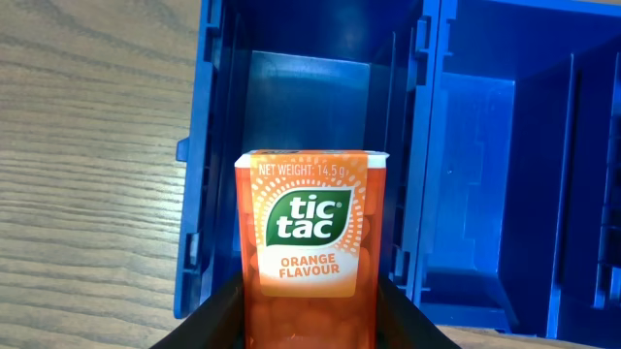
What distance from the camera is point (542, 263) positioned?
17.5cm

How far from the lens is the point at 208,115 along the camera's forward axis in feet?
0.413

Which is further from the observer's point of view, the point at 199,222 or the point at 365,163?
the point at 199,222

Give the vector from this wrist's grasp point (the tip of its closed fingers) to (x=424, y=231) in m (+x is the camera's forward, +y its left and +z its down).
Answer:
(0.032, -0.049, -0.013)

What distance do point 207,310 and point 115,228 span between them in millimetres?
165

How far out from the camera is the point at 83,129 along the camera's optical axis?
20.4 cm

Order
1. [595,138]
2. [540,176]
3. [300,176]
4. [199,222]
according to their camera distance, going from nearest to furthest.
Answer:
[300,176], [199,222], [595,138], [540,176]

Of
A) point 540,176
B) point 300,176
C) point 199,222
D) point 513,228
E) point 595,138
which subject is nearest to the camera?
point 300,176

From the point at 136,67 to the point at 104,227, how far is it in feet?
0.352

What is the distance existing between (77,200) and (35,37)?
0.360ft

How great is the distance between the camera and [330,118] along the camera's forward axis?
0.687 feet

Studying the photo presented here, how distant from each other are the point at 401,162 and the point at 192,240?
0.310 ft

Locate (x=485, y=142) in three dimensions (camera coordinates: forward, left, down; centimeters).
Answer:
(21.4, -12.5, -2.2)

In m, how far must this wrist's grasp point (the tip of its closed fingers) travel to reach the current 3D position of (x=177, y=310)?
0.060

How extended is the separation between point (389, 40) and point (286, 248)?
141 millimetres

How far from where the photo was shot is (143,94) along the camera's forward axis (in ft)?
0.676

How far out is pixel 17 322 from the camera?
20.2 centimetres

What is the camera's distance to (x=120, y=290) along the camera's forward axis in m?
0.205

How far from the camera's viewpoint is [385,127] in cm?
16.7

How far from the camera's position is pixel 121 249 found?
0.672 feet

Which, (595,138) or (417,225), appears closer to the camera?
(417,225)

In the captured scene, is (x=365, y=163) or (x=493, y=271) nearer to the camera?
(x=365, y=163)

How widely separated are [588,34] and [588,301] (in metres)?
0.129

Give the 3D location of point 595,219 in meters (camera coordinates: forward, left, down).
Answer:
(0.148, -0.138, 0.021)

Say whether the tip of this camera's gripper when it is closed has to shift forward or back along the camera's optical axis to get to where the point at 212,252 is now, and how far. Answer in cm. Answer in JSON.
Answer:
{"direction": "forward", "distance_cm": 5.2}

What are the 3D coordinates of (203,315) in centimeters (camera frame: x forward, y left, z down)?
(7.2, 2.3, 3.2)

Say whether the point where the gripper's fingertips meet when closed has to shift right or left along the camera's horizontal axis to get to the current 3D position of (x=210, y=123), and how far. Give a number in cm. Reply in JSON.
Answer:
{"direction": "left", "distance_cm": 3.8}
